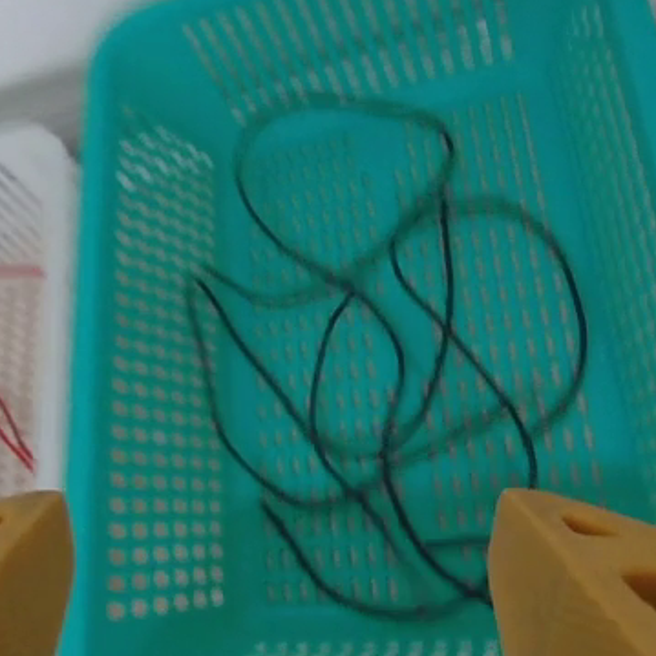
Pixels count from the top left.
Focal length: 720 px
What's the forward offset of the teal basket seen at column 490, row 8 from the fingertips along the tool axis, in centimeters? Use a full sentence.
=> To be level with the teal basket seen at column 490, row 8, the gripper must still advance 32.5 centimeters.
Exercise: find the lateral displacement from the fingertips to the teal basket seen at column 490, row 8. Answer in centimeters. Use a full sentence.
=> Lining my fingers up with the teal basket seen at column 490, row 8 takes a sideways move of 10.6 centimeters to the right.
